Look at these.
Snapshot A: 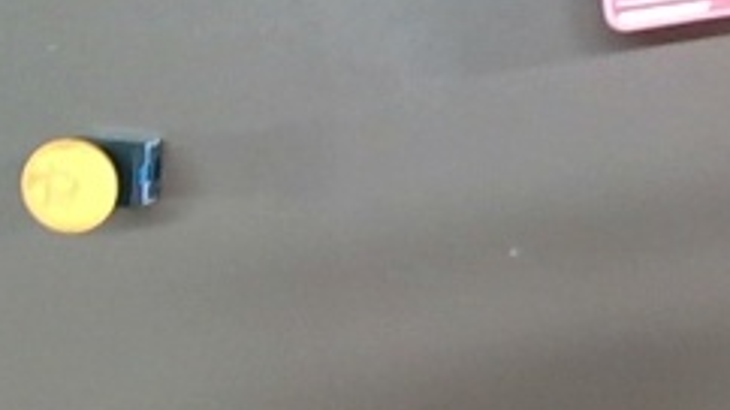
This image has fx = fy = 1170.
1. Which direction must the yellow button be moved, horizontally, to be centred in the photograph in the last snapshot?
Right
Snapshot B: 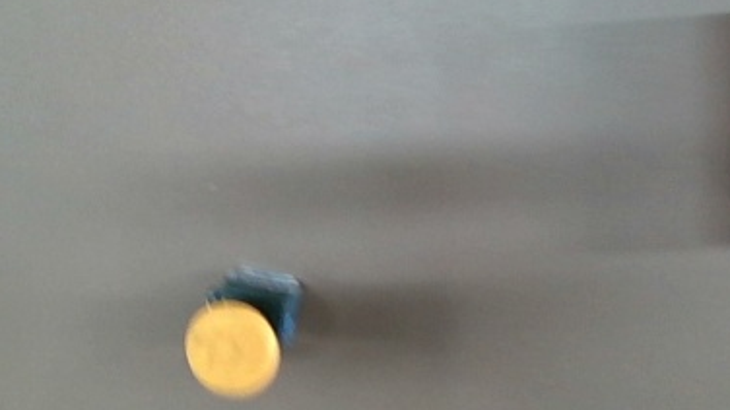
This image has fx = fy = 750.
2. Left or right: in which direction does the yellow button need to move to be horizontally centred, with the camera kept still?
Right
